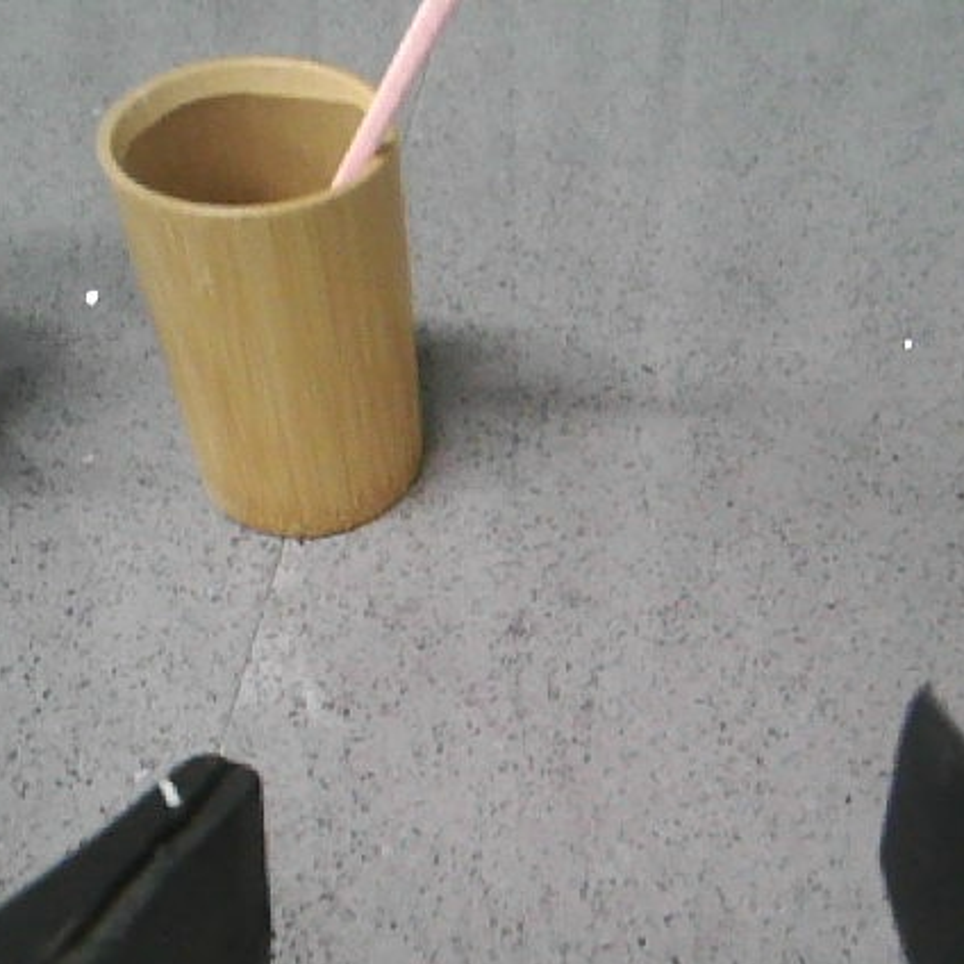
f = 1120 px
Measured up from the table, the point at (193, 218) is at 12.9 cm.
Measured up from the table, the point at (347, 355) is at 7.8 cm.
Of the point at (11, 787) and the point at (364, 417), the point at (364, 417) is higher.
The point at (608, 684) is 0.0 cm above the table.
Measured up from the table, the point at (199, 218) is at 13.0 cm.
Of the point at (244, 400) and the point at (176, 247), the point at (176, 247) is higher.
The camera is 30.2 cm above the table.
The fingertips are 19.2 cm off the table.
